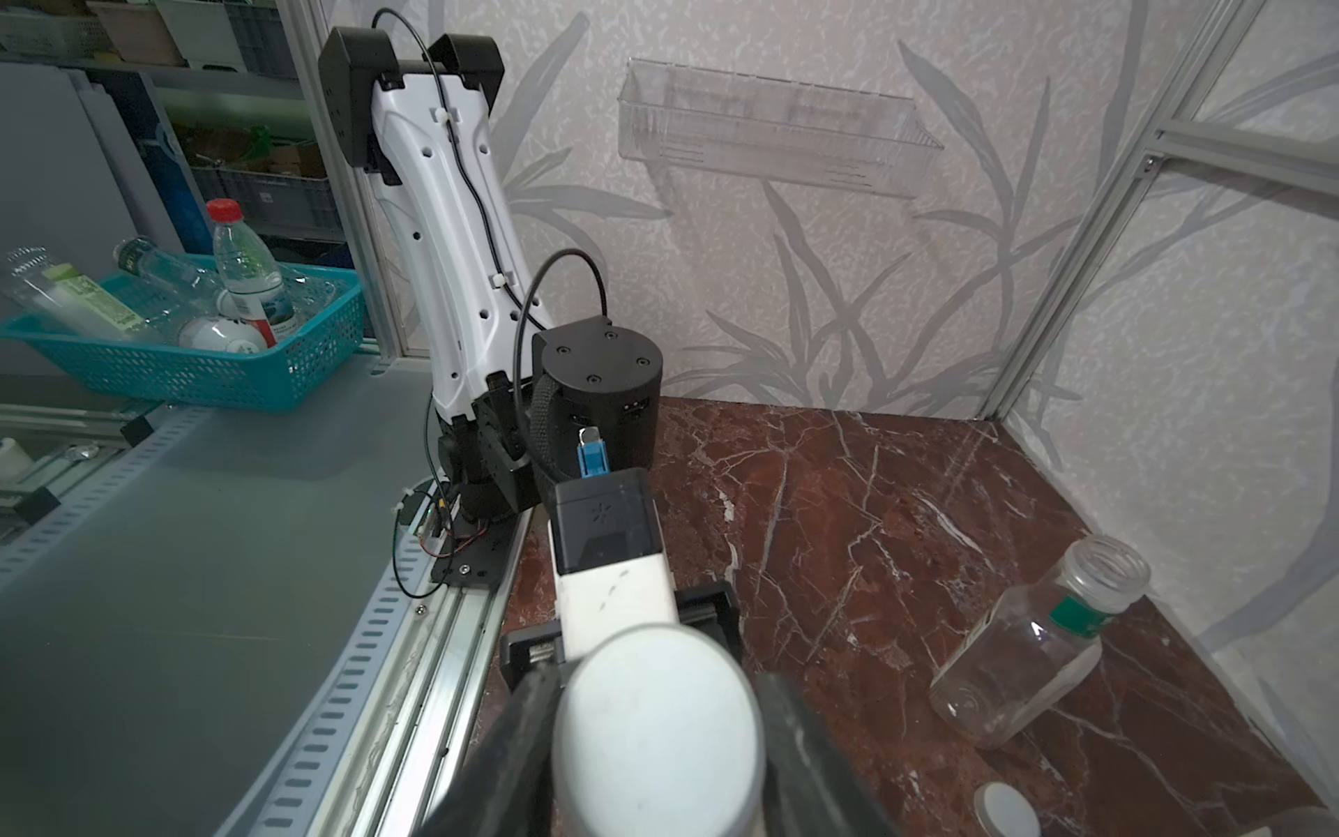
[INFO] the white cap near <657, 727> observed depth: 8.1 cm
[INFO] length estimate for the squarer bottle near <1029, 649>: 19.8 cm
